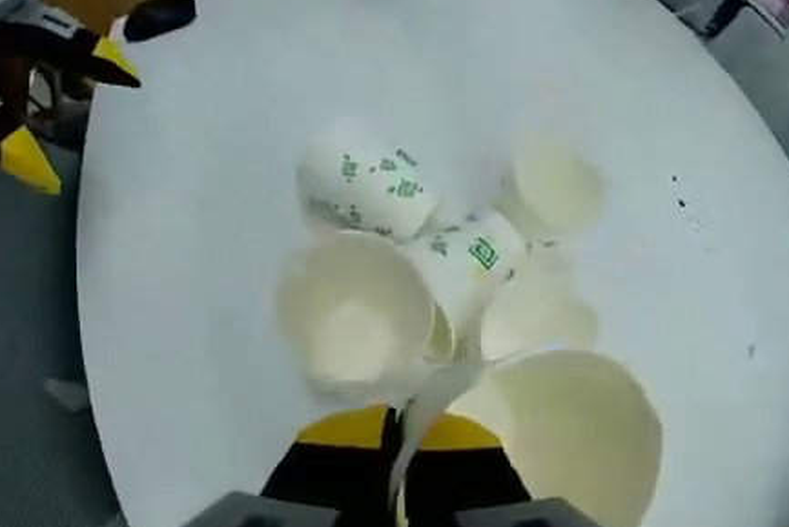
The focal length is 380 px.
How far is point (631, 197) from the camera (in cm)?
34.3
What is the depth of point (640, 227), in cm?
32.7
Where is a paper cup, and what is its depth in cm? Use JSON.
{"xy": [359, 181], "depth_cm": 23.2}
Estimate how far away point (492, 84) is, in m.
0.38
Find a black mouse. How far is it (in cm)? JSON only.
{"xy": [164, 15], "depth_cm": 35.2}
